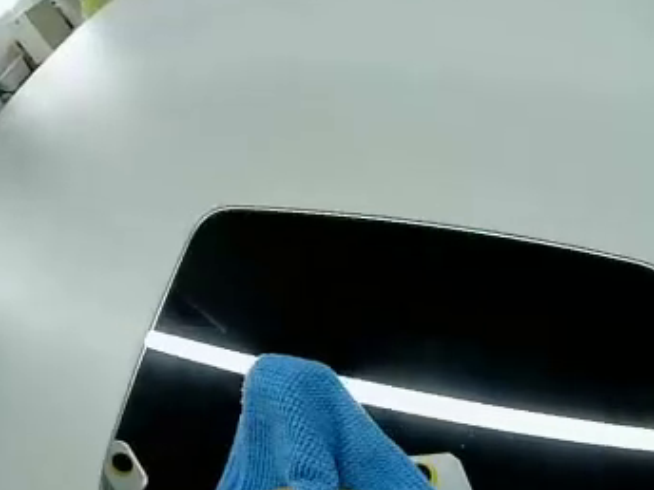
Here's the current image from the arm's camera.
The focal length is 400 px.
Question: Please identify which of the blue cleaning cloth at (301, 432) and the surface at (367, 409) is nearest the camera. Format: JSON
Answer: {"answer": "blue cleaning cloth at (301, 432)"}

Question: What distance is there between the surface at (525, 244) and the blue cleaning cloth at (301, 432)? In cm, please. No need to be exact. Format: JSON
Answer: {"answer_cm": 12}

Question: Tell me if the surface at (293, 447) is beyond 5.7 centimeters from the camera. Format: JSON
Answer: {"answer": true}

